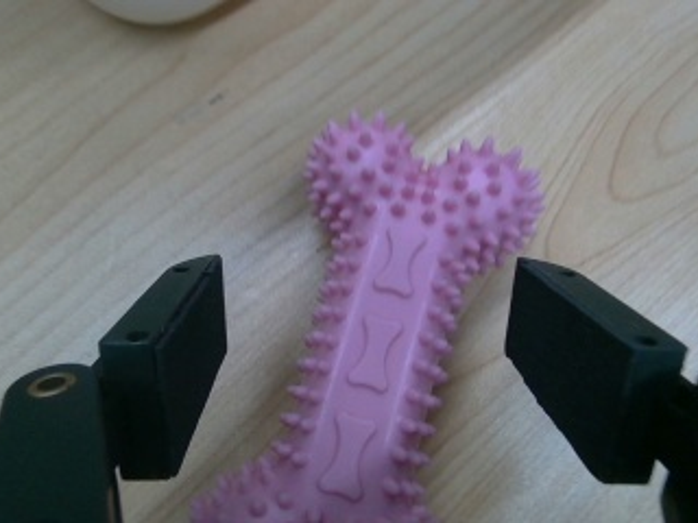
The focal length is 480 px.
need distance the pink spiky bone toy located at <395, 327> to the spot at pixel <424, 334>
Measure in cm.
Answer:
Looks like 0.6cm.
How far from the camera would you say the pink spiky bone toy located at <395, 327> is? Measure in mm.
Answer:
101mm or so.
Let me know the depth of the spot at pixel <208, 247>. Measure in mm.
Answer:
135mm.
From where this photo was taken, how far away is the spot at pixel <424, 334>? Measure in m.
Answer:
The spot at pixel <424, 334> sits about 0.102m away.
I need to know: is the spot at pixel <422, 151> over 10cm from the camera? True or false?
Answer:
True
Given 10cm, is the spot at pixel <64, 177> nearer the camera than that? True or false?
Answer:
False
